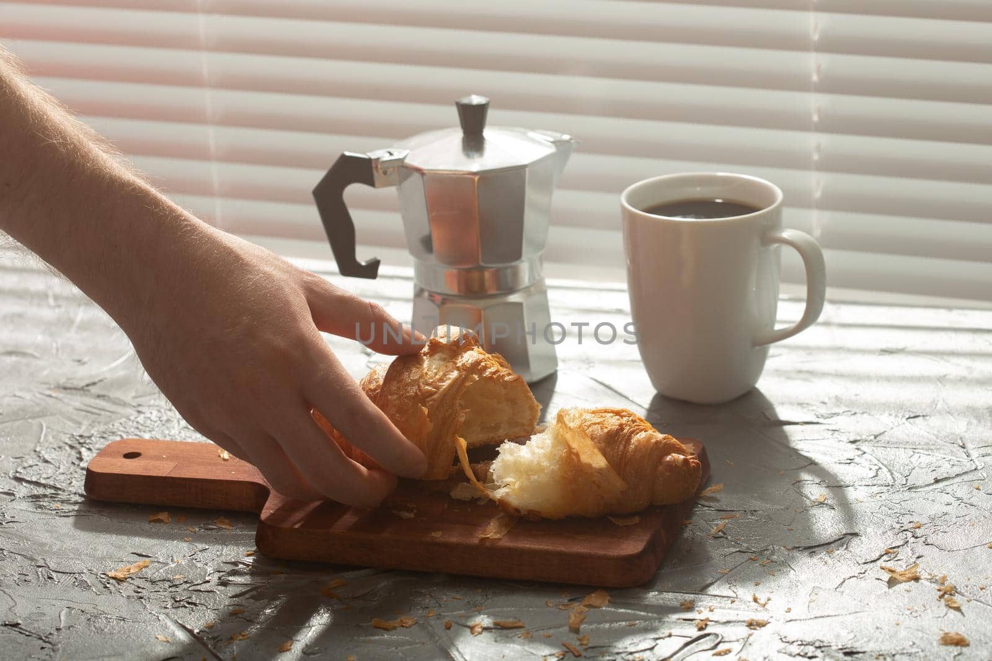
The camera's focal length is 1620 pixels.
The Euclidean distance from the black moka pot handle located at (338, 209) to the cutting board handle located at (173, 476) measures 7.0 in.
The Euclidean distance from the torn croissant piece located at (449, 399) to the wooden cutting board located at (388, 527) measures 2.5 in.
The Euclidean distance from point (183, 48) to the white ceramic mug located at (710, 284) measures 18.7 in.
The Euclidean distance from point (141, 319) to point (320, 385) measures 3.2 in.
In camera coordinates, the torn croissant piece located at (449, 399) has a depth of 28.1 in.
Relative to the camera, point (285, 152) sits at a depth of 42.8 in.
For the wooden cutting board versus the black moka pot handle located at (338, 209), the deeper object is the black moka pot handle.
